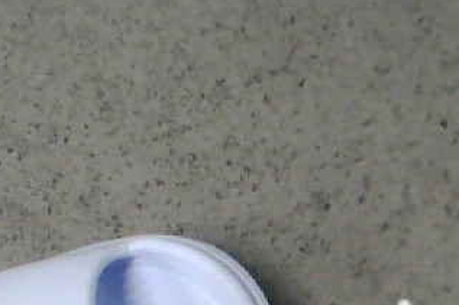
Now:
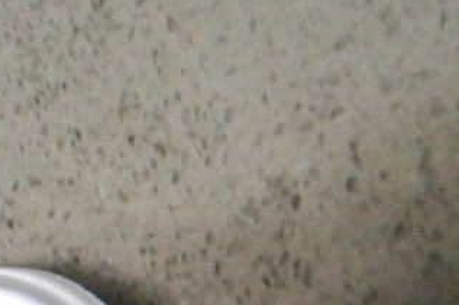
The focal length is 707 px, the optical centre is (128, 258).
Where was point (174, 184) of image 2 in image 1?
[253, 191]
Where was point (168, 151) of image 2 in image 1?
[252, 171]
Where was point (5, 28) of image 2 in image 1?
[154, 89]
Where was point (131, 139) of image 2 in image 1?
[228, 163]
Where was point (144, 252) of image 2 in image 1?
[226, 228]
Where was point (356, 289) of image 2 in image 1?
[354, 257]
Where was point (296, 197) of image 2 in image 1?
[327, 204]
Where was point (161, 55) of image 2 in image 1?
[256, 116]
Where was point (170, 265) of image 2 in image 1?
[242, 237]
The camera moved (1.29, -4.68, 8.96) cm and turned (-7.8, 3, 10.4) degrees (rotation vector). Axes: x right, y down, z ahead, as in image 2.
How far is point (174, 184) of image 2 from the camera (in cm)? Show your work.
Match in image 1: (253, 191)
Lens distortion: small
Without the rotation = (253, 191) rotated by (7.8, -3, -10.4) degrees = (195, 75)
Shift in y = 75 - 184 = -109 px
Pixels from centre = 75 - 258 = -183 px
Depth = (focal length × move down - pixels from centre × move ahead) / shift = (707 × (-4.68) - (-183) × 8.96) / (-109) = (-3308.76 - (-1639.68)) / (-109) = -1669.08 / (-109) = 15.3 cm
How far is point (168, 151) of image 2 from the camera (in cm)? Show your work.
Match in image 1: (252, 171)
Lens distortion: small
Without the rotation = (252, 171) rotated by (7.8, -3, -10.4) degrees = (190, 54)
Shift in y = 54 - 151 = -97 px
Pixels from centre = 54 - 258 = -204 px
Depth = (focal length × move down - pixels from centre × move ahead) / shift = (707 × (-4.68) - (-204) × 8.96) / (-97) = (-3308.76 - (-1827.84)) / (-97) = -1480.92 / (-97) = 15.3 cm
